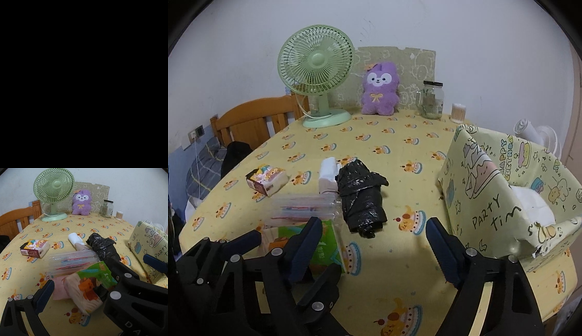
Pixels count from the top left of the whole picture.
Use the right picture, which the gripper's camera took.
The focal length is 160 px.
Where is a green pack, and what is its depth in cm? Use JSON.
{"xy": [323, 248], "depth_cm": 11.8}
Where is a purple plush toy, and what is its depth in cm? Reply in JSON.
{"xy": [380, 90], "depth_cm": 49.5}
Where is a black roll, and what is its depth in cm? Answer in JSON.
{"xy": [362, 204], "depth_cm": 16.5}
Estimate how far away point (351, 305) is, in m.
0.10
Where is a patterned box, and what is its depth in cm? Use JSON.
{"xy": [504, 196], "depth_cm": 7.1}
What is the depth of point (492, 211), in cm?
8.2
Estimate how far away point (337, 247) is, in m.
0.12
